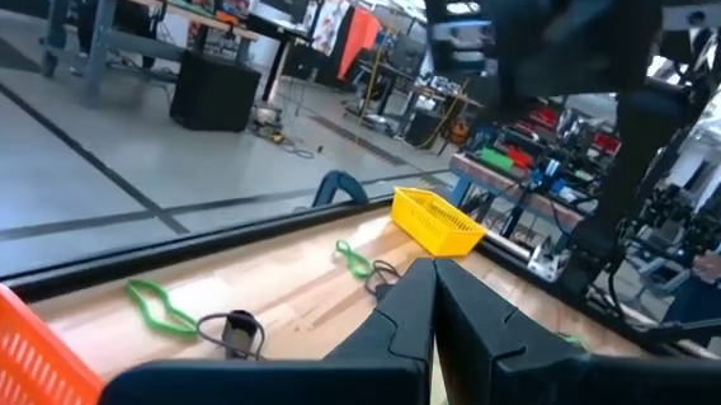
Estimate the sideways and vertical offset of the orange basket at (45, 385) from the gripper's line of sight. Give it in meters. 0.192 left, then 0.102 down
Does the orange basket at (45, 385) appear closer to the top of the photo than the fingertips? no
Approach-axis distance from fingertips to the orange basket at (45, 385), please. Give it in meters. 0.068
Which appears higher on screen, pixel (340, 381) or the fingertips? the fingertips
